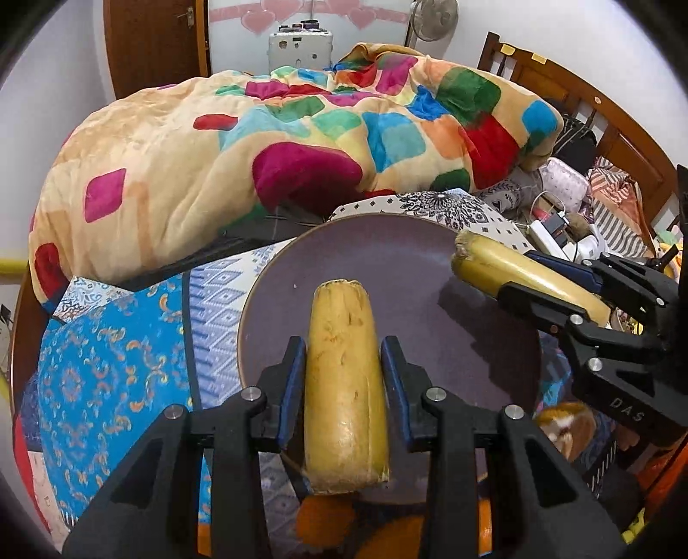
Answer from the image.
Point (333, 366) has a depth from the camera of one hundred two millimetres.
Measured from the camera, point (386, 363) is one hundred two millimetres away.
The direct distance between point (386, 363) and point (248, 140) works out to three hundred twenty-three millimetres.
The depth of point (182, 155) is three hundred eleven millimetres.
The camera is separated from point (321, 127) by three hundred ninety-eight millimetres.
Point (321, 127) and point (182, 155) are two hundred thirty-three millimetres apart.
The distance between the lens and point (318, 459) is seventy-eight millimetres.
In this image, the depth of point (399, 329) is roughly one hundred sixty-four millimetres.
